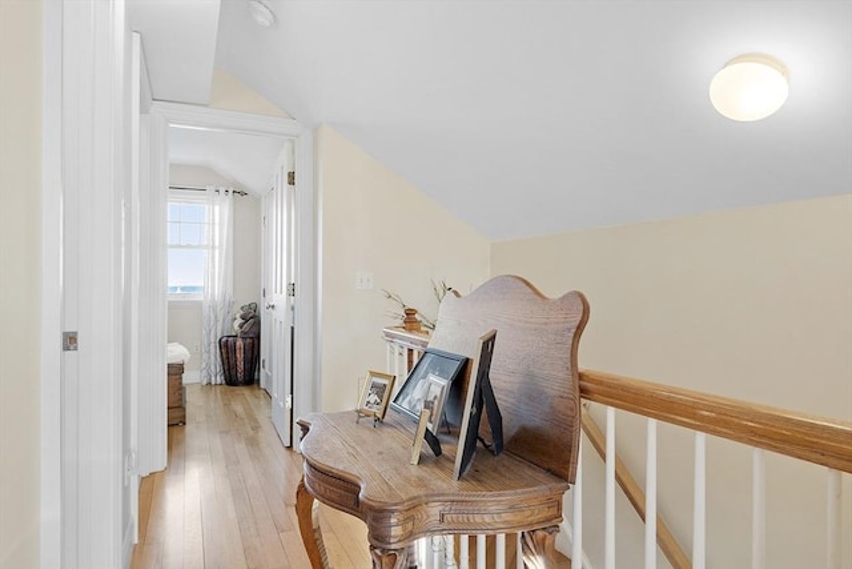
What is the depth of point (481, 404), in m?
1.10
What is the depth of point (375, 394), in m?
1.50
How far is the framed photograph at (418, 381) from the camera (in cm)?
132.6
